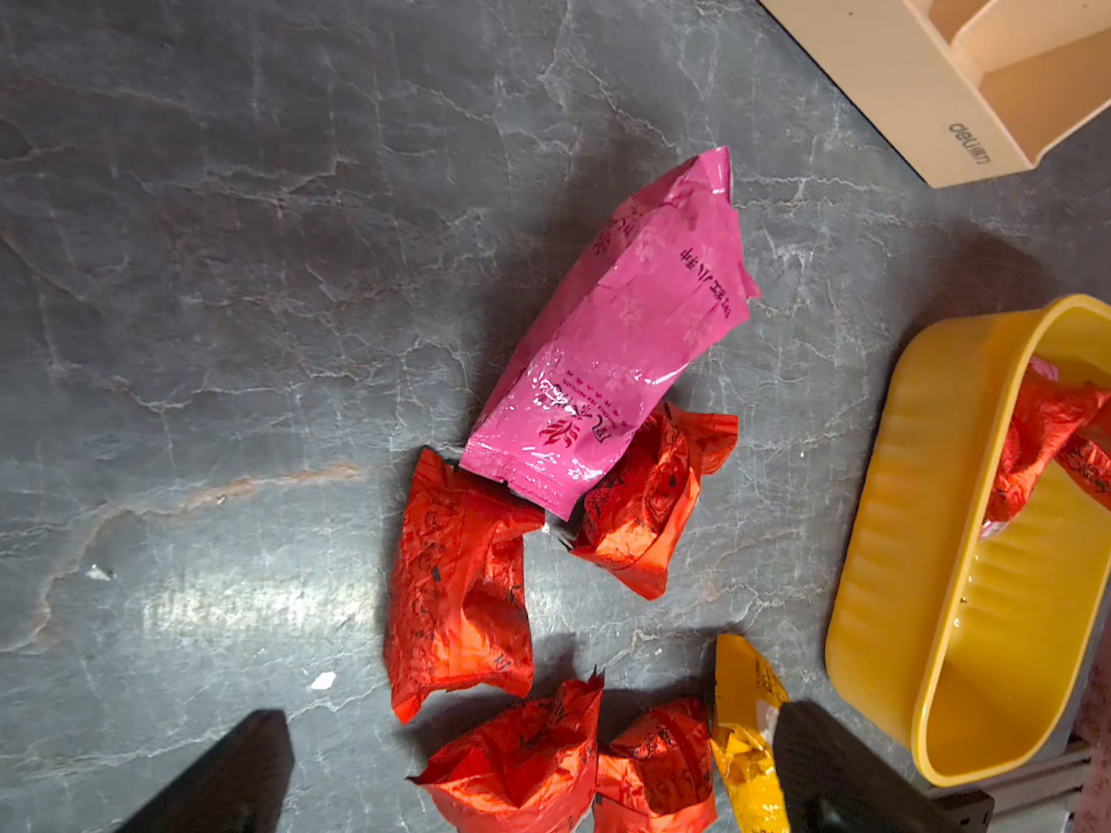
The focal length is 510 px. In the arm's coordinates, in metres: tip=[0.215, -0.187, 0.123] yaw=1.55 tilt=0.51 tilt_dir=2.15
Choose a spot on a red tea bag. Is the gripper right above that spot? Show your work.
Red tea bag: at (1106, 452)
Spot straight below the gripper: (424, 551)
Offset right in the picture ~ 0.302 m
Offset up in the picture ~ 0.016 m
Picture right, in the arm's axes = (cos(yaw), sin(yaw)) = (cos(1.55), sin(1.55)) = (0.021, 1.000)
Picture up, in the arm's axes = (-sin(yaw), cos(yaw)) = (-1.000, 0.021)
Move = offset right * picture right + offset up * picture up = 0.302 * (0.021, 1.000) + 0.016 * (-1.000, 0.021) = (-0.010, 0.302) m
Target = tip + move = (0.215, -0.187) + (-0.010, 0.302) = (0.205, 0.115) m
Distance to move = sqrt((-0.010)**2 + 0.302**2) = 0.302 m
Lined up (within 0.02 m)? 0.302 >= 0.02, so no
